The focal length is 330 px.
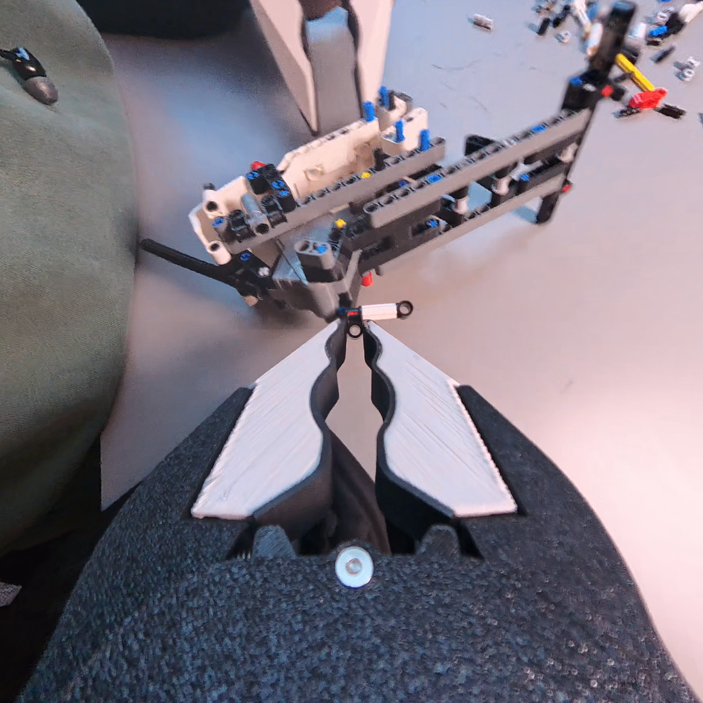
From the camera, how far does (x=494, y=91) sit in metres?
0.251

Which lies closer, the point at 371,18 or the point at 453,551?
the point at 453,551

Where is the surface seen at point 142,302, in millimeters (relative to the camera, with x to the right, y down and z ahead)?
(-132, -31, 212)

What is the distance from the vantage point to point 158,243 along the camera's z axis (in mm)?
205

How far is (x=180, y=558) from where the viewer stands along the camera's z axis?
5.6cm

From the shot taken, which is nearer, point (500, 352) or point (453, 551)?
point (453, 551)

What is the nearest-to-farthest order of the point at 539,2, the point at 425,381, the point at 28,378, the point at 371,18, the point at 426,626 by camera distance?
the point at 426,626
the point at 425,381
the point at 28,378
the point at 371,18
the point at 539,2

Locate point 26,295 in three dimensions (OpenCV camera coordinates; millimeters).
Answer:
(-139, -24, 144)

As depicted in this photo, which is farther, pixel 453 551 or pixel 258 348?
pixel 258 348

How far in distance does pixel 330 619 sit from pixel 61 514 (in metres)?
0.207

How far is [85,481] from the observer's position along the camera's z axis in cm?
18.3

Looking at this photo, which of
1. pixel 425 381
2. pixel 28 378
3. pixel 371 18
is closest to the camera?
pixel 425 381

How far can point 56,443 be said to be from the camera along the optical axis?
0.167 meters

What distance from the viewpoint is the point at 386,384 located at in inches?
3.89

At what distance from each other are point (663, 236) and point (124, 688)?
0.313 meters

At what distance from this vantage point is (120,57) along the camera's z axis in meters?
0.273

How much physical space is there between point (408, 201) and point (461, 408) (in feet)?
0.315

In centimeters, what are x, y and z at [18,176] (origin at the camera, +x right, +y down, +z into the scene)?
(-15.0, -7.9, 15.3)

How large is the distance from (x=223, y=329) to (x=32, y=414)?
0.310 feet

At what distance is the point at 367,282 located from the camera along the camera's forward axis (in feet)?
0.627

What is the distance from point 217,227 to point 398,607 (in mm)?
154

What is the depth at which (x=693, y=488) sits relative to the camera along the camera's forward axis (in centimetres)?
16.9
